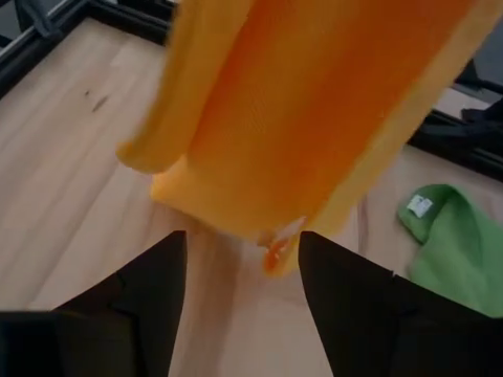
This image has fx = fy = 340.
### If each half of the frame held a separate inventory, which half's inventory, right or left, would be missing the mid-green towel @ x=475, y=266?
left

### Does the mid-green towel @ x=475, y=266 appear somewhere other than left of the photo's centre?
yes

